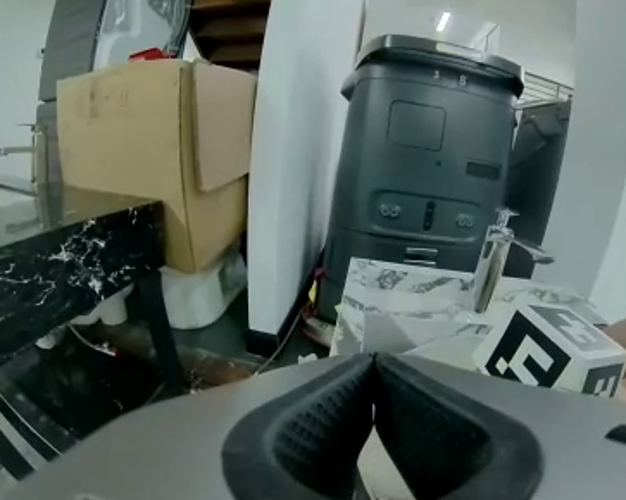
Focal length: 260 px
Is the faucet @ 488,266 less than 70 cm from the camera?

yes

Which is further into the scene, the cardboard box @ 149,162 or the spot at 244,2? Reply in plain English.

Between the cardboard box @ 149,162 and the spot at 244,2, the more distant from the lens is the spot at 244,2.

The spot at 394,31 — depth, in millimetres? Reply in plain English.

The z-distance from the camera to the spot at 394,31 is 1404 mm.

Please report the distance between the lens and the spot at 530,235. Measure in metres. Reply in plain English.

The estimated depth of the spot at 530,235 from the camera is 0.785 m.

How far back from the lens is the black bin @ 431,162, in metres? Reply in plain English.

The depth of the black bin @ 431,162 is 0.671 m.

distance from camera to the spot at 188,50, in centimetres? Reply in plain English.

The range from the camera to the spot at 188,50 is 193.7 cm.

